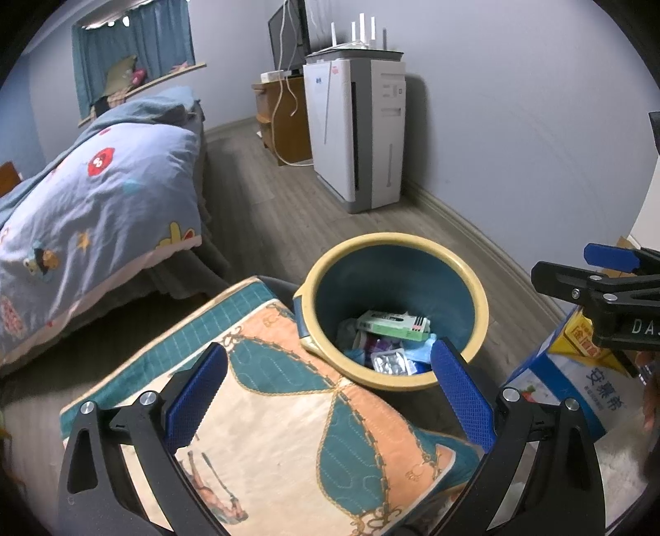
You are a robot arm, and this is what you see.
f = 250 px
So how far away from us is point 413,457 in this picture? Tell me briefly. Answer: Maybe 20.5 cm.
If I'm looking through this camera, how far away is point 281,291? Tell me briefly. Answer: Roughly 49.0 cm from the viewpoint.
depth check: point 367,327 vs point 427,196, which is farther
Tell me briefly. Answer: Point 427,196 is the more distant one.
